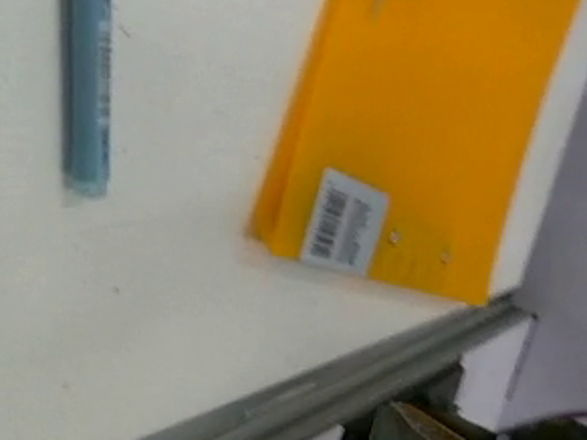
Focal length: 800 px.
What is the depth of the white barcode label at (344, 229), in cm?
36.9
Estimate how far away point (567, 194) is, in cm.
73.9
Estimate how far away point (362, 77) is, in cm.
34.8
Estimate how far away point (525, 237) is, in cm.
67.3
